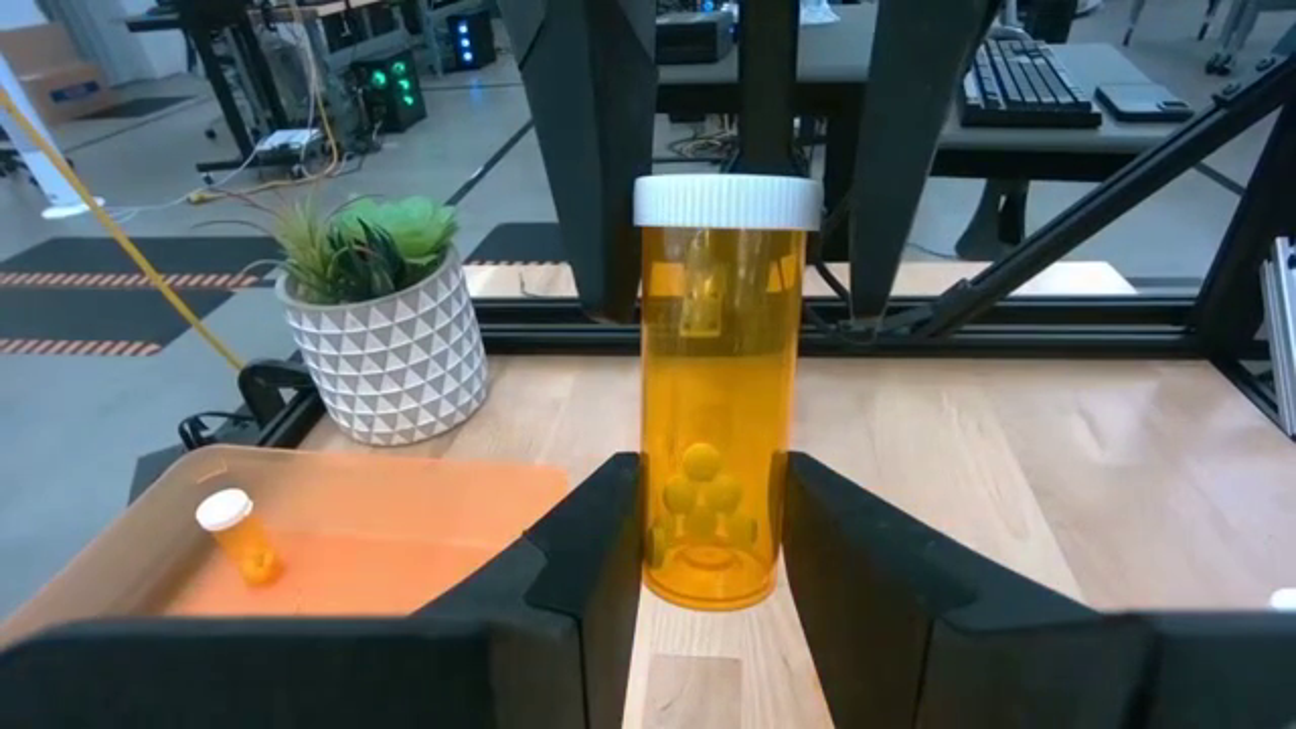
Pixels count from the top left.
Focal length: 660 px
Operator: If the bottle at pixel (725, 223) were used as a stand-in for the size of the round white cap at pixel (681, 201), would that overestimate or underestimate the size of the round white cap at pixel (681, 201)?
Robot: overestimate
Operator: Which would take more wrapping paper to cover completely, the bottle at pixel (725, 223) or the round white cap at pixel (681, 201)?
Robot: the bottle
